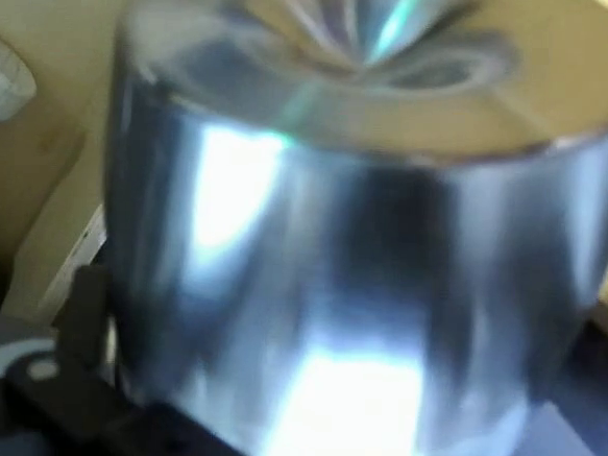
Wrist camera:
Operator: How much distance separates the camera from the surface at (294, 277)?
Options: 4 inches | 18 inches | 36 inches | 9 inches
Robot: 4 inches
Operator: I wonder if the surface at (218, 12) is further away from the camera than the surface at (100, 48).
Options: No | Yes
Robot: No
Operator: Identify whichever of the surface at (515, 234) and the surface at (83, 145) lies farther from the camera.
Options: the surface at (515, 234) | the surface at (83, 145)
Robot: the surface at (83, 145)
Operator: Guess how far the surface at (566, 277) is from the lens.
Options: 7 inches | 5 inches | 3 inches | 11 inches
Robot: 5 inches
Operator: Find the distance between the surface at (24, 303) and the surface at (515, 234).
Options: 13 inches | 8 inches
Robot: 13 inches
